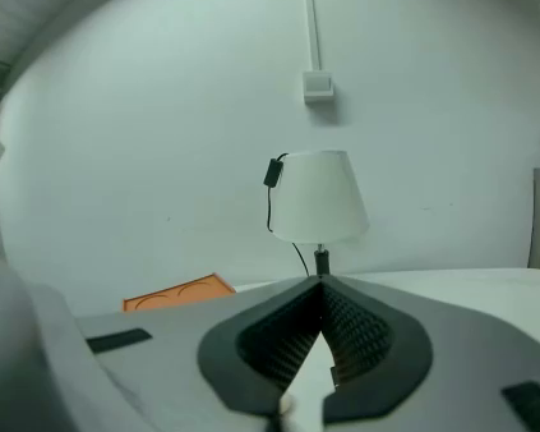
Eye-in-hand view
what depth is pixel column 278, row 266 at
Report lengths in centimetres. 61
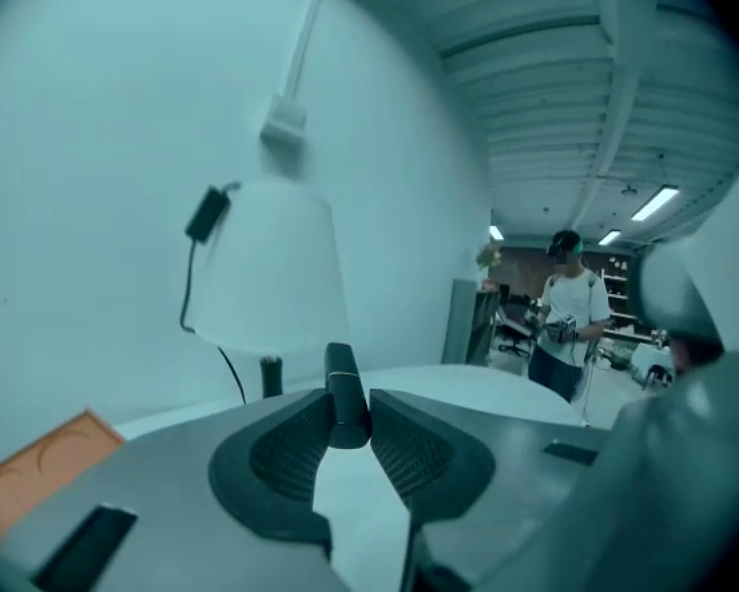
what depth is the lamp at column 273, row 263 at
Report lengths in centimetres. 19
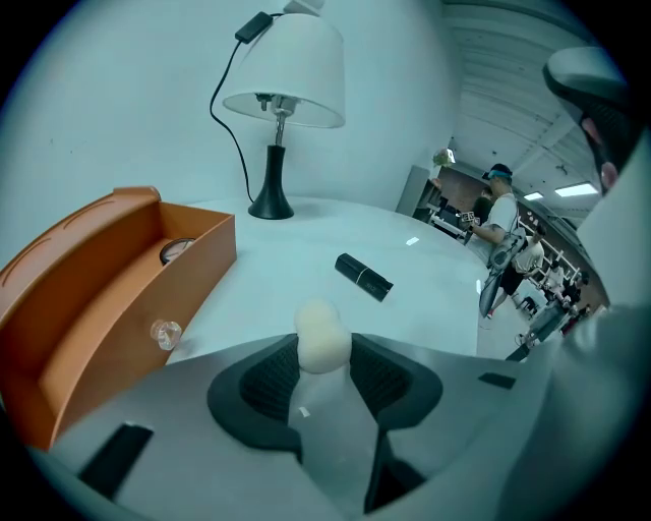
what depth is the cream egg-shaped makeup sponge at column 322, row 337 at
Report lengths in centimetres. 9
